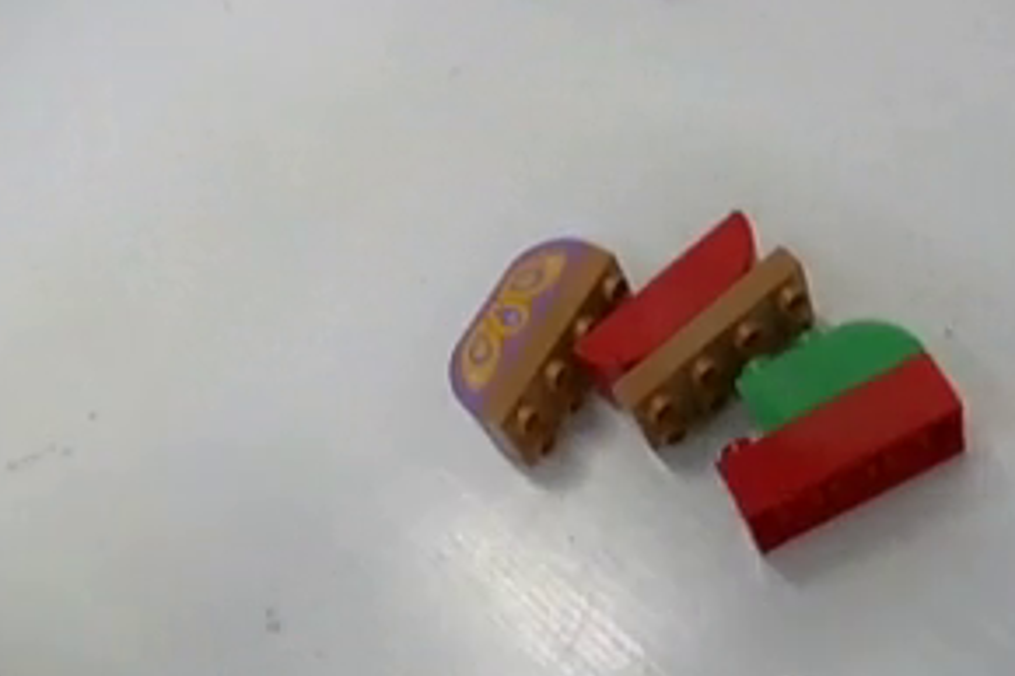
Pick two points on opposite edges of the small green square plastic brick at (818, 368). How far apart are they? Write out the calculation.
Actual size ~ 4.6 cm
Edge pixels: (745, 405), (902, 326)
Size in the image = sqrt((902 - 745)**2 + (405 - 326)**2) = 176 px
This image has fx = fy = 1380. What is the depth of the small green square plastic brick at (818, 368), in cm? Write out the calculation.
Depth = focal length * actual size / size in the image = 1380 * 4.6 / 176 = 36.1 cm
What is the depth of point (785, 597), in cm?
38.7
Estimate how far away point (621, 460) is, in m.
0.42
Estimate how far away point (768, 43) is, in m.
0.45
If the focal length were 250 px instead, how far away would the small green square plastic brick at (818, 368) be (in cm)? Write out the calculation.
Depth = focal length * actual size / size in the image = 250 * 4.6 / 176 = 6.5 cm
